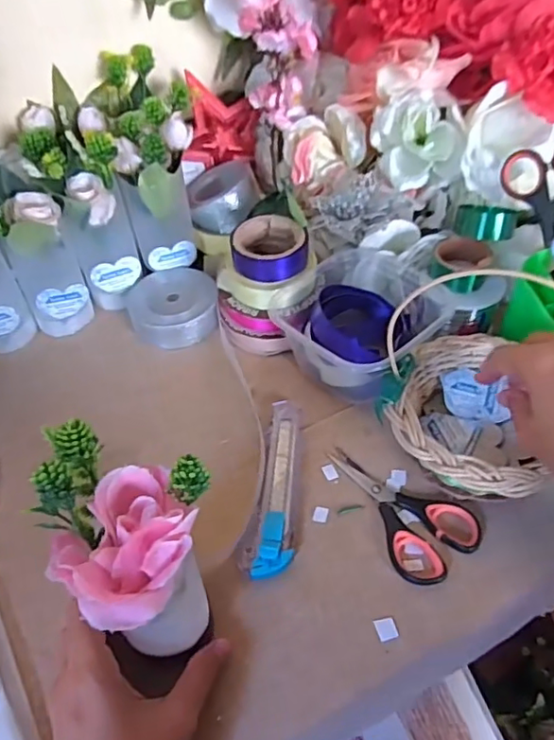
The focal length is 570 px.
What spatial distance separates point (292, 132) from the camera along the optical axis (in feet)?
1.706

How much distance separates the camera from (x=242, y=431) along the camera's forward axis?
1.448 ft

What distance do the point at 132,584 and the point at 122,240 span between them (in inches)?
14.39

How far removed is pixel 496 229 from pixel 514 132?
7.2 cm

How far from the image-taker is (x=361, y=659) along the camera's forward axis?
329 millimetres

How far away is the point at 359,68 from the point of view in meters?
0.513

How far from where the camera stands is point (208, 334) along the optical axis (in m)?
0.518

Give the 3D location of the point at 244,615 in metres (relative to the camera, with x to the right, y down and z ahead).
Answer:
(-0.021, 0.157, 0.353)

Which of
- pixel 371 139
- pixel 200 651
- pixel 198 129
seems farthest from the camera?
pixel 198 129

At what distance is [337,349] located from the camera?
0.434 m

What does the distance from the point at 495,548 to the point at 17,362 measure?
430mm

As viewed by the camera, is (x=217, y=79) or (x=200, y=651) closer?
(x=200, y=651)

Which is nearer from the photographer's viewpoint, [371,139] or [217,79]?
[371,139]

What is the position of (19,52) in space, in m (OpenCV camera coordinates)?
(-0.212, -0.258, 0.487)

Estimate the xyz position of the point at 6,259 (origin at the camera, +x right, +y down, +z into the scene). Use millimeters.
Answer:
(-231, -92, 489)

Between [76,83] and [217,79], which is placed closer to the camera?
[76,83]

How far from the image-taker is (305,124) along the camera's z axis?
52.2 centimetres

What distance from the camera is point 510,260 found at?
0.496 m

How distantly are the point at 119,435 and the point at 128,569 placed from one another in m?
0.216

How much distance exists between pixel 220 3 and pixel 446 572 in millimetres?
481

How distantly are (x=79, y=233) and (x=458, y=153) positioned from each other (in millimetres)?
315

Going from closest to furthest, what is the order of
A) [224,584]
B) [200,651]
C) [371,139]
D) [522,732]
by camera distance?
1. [200,651]
2. [224,584]
3. [371,139]
4. [522,732]

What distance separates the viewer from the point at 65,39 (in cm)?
50.0
